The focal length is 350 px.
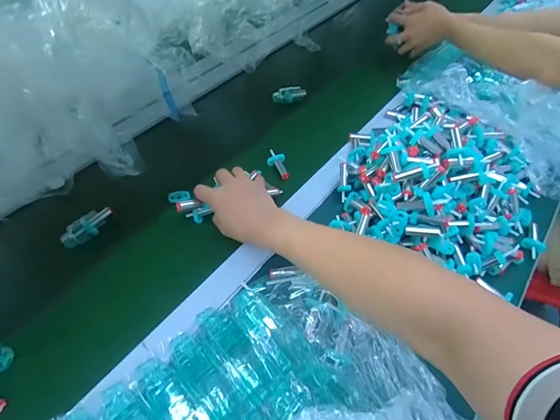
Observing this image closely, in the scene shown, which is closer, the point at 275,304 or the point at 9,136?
the point at 275,304

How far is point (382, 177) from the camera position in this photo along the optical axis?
0.496 meters

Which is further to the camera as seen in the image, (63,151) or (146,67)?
(146,67)

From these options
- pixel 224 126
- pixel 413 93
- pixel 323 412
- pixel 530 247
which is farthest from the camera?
pixel 224 126

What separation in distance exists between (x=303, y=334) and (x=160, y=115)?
45.8 centimetres

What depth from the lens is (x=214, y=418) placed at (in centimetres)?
34.4

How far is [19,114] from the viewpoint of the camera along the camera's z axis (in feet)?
1.647

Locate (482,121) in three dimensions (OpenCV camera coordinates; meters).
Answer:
(0.357, -0.155, 0.612)

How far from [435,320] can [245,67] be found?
2.157ft

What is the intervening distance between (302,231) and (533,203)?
41.4 centimetres

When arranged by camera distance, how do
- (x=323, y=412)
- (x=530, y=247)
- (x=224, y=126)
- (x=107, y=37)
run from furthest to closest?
(x=224, y=126) > (x=107, y=37) > (x=530, y=247) > (x=323, y=412)

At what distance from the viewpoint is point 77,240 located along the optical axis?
1.595 ft

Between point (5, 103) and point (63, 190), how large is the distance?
0.141 m

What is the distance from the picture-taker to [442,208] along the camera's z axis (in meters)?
0.463

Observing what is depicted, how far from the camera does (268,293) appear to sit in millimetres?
426

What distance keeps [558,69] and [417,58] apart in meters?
0.270

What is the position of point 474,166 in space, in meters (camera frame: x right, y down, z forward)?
(0.268, -0.060, 0.479)

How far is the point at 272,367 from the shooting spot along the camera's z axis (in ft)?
1.246

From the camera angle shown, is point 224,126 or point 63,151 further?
point 224,126

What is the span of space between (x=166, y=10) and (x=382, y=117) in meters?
0.534

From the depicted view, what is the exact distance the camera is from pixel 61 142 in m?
0.530

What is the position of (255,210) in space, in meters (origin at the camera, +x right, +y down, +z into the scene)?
(-0.031, 0.001, 0.443)

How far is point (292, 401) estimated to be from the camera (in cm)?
35.8
